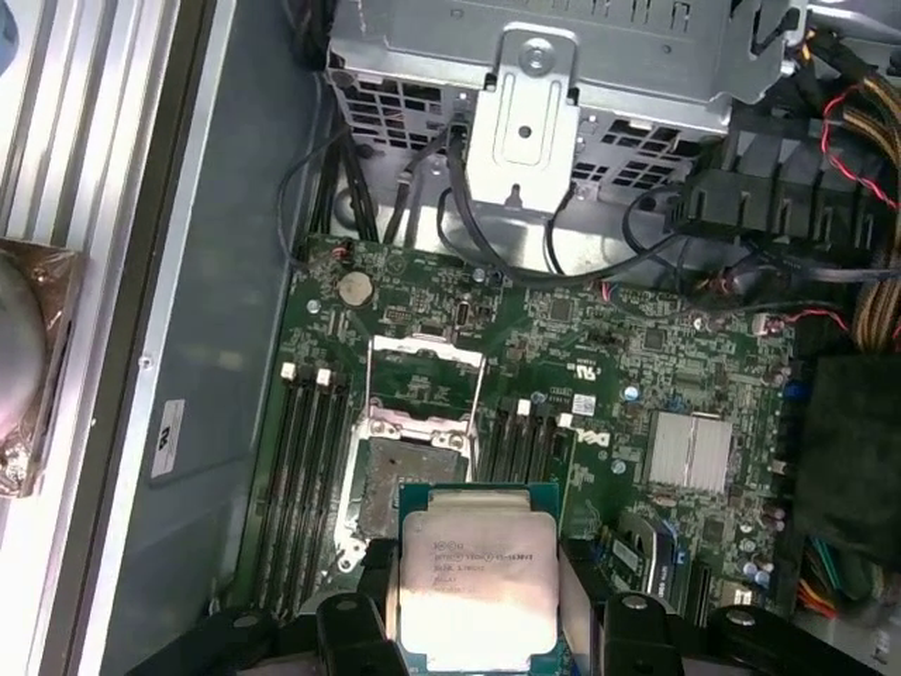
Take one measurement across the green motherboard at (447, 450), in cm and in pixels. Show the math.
Real size ≈ 30.2 cm
Endpoints: (265, 419), (771, 505)
Apparent size = sqrt((771 - 265)^2 + (505 - 419)^2) = 513 px
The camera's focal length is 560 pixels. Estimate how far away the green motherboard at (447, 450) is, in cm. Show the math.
Distance = focal length * real size / apparent size = 560 * 30.2 / 513 = 33.0 cm
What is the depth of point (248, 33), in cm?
21.3
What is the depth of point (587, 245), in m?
0.351
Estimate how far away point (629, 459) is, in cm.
33.0
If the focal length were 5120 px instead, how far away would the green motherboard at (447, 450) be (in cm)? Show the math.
Distance = focal length * real size / apparent size = 5120 * 30.2 / 513 = 301.4 cm
